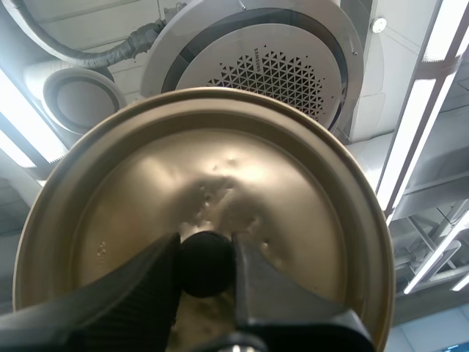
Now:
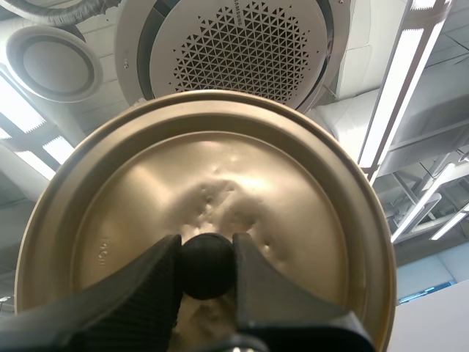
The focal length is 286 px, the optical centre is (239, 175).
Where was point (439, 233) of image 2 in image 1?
[460, 284]
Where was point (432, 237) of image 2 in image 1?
[453, 288]
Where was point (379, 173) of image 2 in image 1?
[394, 217]
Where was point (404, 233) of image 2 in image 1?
[421, 281]
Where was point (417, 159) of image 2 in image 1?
[433, 204]
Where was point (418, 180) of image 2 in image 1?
[435, 225]
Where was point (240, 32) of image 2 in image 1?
[259, 78]
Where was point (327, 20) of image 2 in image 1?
[341, 69]
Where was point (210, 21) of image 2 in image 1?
[231, 67]
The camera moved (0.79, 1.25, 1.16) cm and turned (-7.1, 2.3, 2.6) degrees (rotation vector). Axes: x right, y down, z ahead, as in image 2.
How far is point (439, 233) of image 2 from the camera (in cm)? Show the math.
In image 1: (460, 284)
Lens distortion: small
Without the rotation = (460, 284) rotated by (7.1, -2.3, -2.6) degrees = (439, 233)
Parallax in x = 439 − 439 = 0 px, too small to triangulate
Depth by eye ≈ 504.1 cm
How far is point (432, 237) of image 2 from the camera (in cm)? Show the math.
In image 1: (453, 288)
Lens distortion: small
Without the rotation = (453, 288) rotated by (7.1, -2.3, -2.6) degrees = (432, 237)
Parallax in x = 432 − 432 = 0 px, too small to triangulate
Depth by eye ≈ 526.3 cm
